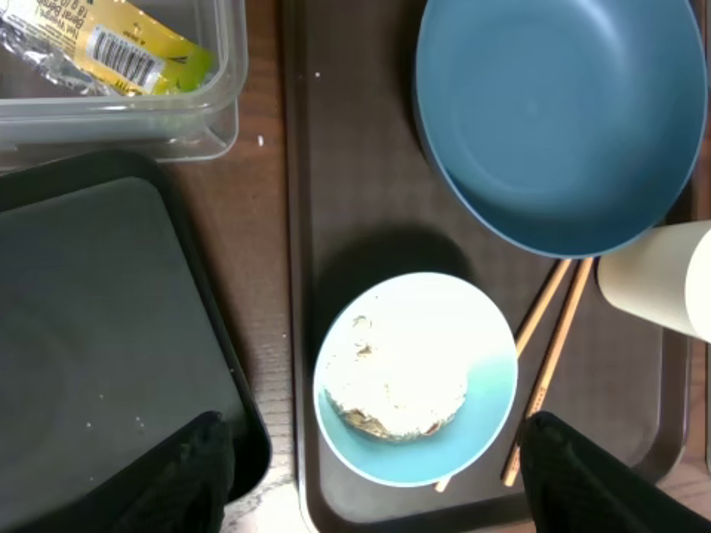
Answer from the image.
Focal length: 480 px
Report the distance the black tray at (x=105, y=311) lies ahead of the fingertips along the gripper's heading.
around 15.0 cm

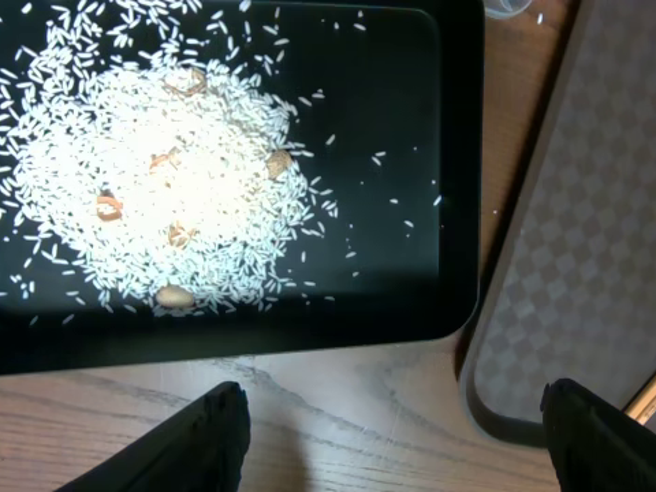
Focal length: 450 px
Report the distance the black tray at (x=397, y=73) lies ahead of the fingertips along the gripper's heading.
around 19.1 cm

